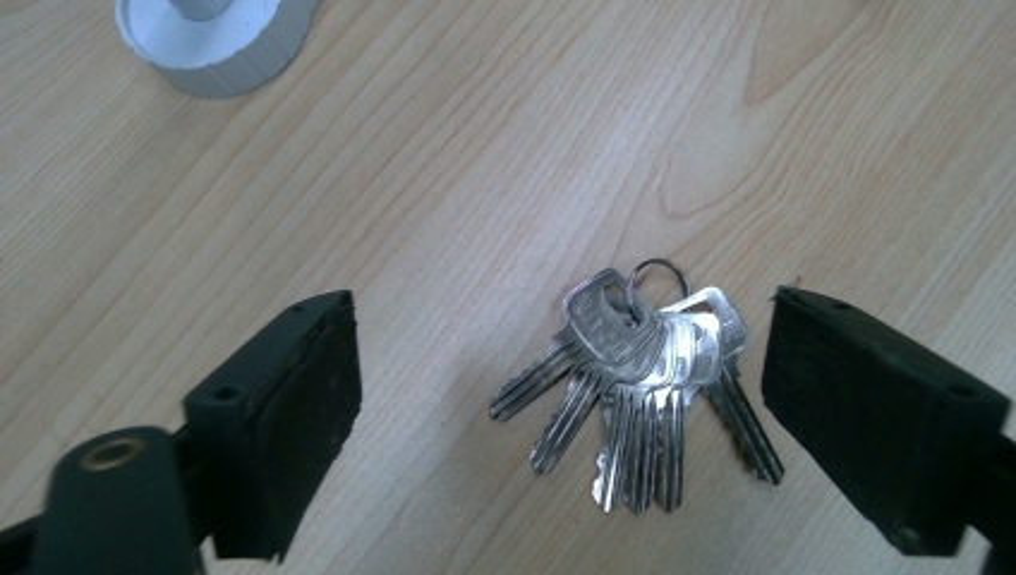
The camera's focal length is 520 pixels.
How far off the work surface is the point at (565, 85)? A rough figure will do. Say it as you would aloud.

Zero centimetres

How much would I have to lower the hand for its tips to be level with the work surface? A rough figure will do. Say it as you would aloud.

Three centimetres

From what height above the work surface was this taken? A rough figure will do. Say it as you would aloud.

Fifteen centimetres

